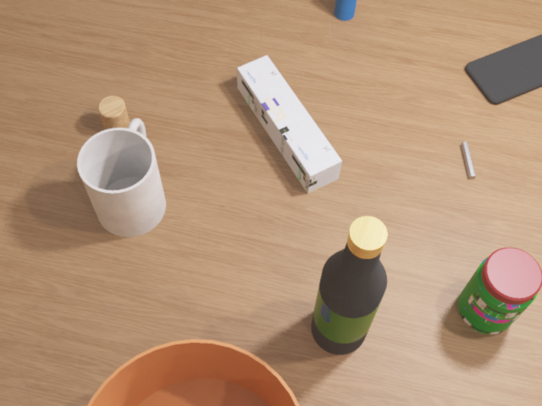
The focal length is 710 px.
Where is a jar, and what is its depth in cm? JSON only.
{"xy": [500, 290], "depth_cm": 68.3}
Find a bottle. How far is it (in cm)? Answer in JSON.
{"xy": [351, 289], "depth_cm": 61.7}
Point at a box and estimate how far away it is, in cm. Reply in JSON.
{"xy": [289, 124], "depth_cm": 84.4}
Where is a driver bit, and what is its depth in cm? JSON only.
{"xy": [467, 160], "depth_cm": 86.5}
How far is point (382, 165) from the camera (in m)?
0.868
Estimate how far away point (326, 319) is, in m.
0.682
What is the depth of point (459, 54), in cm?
95.4
